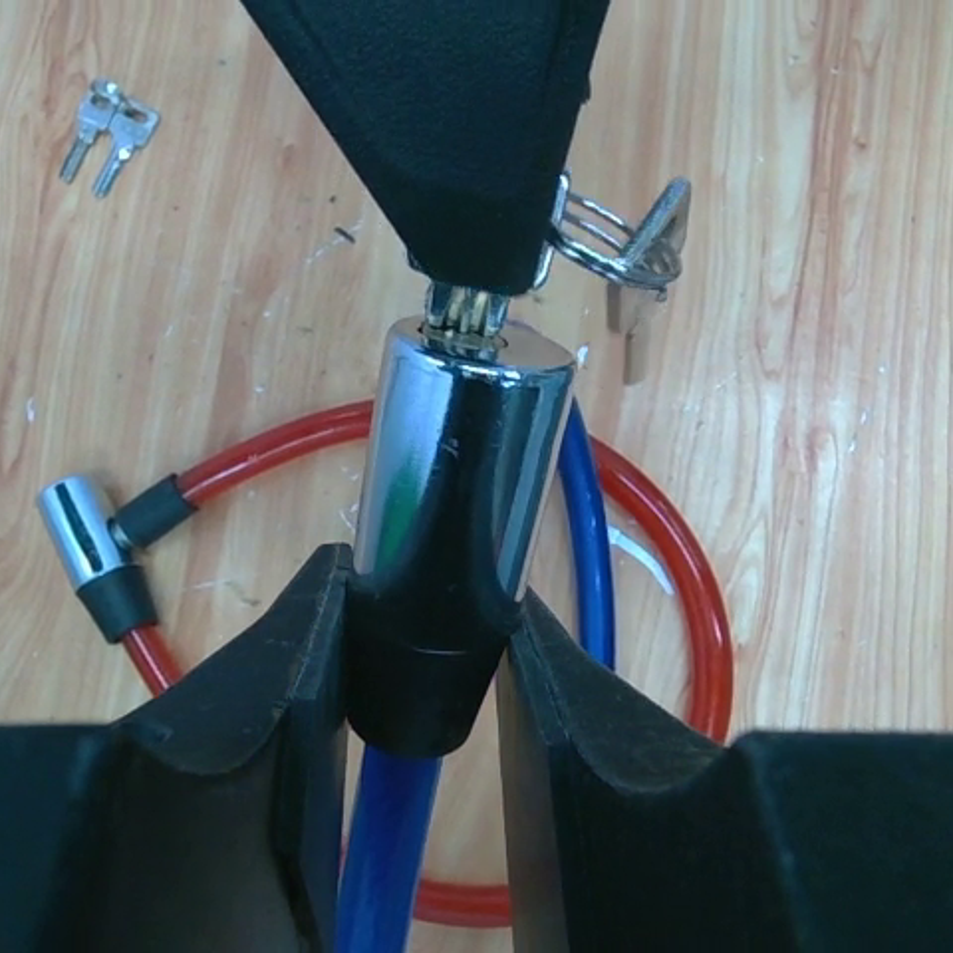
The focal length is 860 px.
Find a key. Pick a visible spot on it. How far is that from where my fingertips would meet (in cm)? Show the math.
Where the fingertips would meet: pixel (439, 592), depth ~ 14.9 cm
Key: pixel (134, 124), depth ~ 34.5 cm
Forward = object depth - fingertip depth = 34.5 - 14.9 = 19.6 cm
Right of the fingertips ~ -12.5 cm
Down from the fingertips ~ -16.5 cm
Distance = sqrt(forward**2 + right**2 + down**2) = sqrt(19.6**2 + (-12.5)**2 + (-16.5)**2) = 28.5 cm
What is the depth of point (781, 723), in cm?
27.0
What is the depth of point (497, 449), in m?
0.10
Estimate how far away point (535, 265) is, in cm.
9.3
